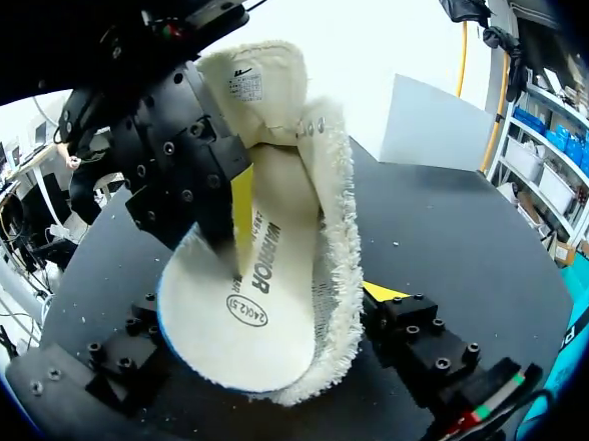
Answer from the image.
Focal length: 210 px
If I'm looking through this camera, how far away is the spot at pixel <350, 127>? 38.3 cm
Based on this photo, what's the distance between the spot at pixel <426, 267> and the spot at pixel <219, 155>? 17.2 cm
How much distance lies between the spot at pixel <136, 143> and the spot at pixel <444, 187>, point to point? 35.1 cm
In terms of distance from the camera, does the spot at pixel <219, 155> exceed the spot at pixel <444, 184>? no
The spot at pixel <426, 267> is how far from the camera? 15.0 cm
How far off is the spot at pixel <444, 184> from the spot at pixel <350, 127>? 21.5 cm
